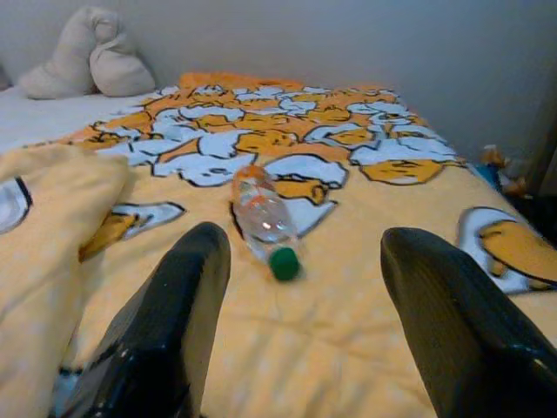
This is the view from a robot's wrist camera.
For this image, determine the depth of the blanket at 365,331. (in cm) Spell it out.
thirty centimetres

For this image, determine the depth of pixel 67,331. (in cm) Spell it out.
thirty centimetres

For this image, determine the depth of pixel 85,324. (in cm) Spell it out.
thirty-one centimetres

For this image, determine the depth of pixel 101,132. (in cm) Spell it out.
eighty-one centimetres

For this image, determine the depth of pixel 304,325. (in cm) Spell it out.
thirty centimetres

For this image, determine the depth of pixel 345,236. (in cm) Spell it out.
forty centimetres

Length of the straight line joining the blanket at 365,331 and pixel 67,331, in cm? Spell it out.
twenty-five centimetres

Which has the larger distance to the camera, pixel 378,110 or pixel 17,265?
pixel 378,110

